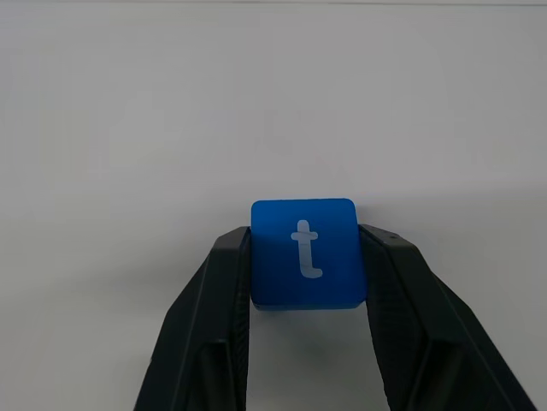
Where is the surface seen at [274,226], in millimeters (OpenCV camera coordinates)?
(1, 6, 96)

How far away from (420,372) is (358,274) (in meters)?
0.030

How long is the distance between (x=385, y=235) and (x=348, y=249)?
0.034 feet

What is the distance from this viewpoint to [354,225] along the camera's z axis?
0.311 ft

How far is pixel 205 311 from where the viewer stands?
63mm

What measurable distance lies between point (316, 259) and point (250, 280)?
0.061ft

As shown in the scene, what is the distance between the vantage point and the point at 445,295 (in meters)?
0.065

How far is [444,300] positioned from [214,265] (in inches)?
1.82

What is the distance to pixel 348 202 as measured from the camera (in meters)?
0.097

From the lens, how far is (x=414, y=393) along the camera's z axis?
2.55 inches

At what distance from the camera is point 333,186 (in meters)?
0.134

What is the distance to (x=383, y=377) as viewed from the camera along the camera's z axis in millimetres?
76

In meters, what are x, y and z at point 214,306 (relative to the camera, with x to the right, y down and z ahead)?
(-0.010, 0.019, 0.063)

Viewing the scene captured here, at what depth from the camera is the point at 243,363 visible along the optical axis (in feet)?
0.228

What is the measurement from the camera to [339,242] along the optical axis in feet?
0.304

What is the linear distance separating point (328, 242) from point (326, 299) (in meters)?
0.015

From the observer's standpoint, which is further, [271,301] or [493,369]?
[271,301]

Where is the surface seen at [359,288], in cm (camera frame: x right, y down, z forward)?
(2.3, 2.2, 8.8)
